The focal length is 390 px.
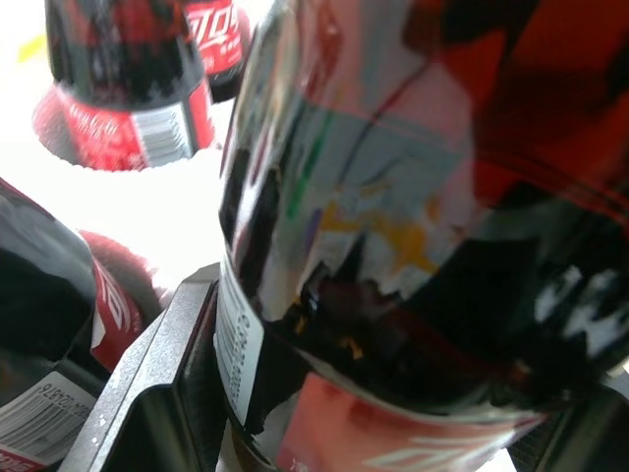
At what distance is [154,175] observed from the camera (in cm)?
13.2

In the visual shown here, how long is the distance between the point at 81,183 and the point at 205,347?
88mm

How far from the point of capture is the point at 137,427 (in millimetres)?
59

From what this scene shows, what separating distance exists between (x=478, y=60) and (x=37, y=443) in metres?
0.098

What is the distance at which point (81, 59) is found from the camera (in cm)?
11.7

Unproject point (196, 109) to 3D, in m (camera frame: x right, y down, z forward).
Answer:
(-0.043, -0.047, 0.141)

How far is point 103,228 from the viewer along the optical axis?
0.121 meters

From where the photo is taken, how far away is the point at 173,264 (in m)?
0.116

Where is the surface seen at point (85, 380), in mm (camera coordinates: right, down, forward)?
(-45, 28, 75)

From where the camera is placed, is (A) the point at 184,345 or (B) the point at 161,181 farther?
(B) the point at 161,181

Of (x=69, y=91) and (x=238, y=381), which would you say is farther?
(x=69, y=91)

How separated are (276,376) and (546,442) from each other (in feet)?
0.163

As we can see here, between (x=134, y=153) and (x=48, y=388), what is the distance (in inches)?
3.42

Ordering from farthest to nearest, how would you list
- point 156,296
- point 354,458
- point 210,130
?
1. point 210,130
2. point 156,296
3. point 354,458

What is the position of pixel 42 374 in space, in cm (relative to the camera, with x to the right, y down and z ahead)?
(-4.9, 2.5, 6.9)

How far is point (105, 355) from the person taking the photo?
7.8 cm

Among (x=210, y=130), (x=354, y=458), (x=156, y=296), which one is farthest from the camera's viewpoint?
(x=210, y=130)

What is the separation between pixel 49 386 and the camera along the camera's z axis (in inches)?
2.77

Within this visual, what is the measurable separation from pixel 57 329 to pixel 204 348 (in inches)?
1.10

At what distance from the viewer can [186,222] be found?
0.124 meters

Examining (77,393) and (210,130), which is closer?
(77,393)

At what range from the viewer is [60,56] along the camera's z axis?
0.391 feet
